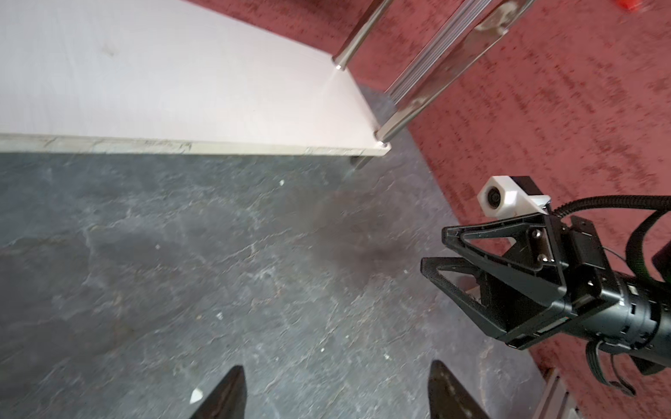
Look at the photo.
Please report the distance between the lens and the spot at [208, 258].

Its depth is about 28.4 centimetres.

What depth does the camera see the spot at [587, 285] at?

About 18.6 centimetres from the camera.

I want to know how far the spot at [465, 169] is from the camera.

72.0 centimetres or so.

camera to the spot at [333, 140] distance pls

Roughly 39.7 centimetres.

Give me the depth of the spot at [194, 150].

Close to 26.7 centimetres.

